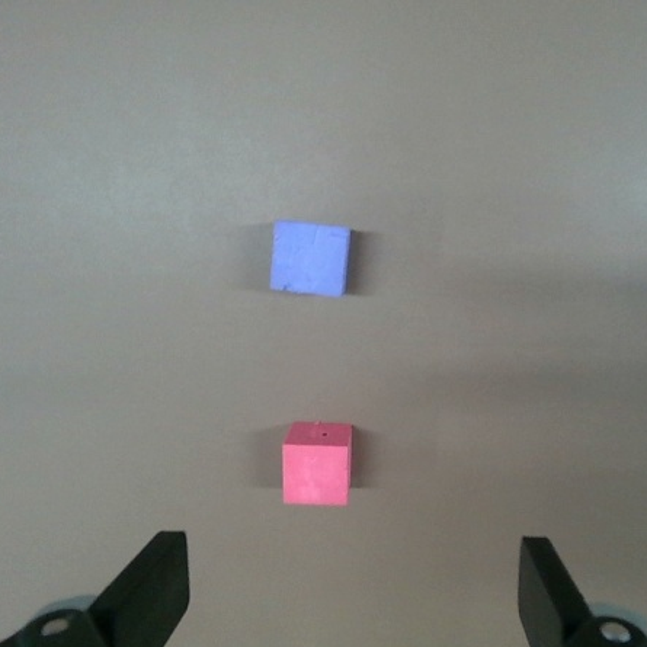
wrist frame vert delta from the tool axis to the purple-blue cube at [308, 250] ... 12 cm up.
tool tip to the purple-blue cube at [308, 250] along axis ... 32 cm.
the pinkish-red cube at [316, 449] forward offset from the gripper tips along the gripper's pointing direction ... 35 cm.
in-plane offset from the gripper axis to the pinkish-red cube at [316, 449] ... 6 cm left, 6 cm down.
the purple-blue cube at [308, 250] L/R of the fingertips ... Left.
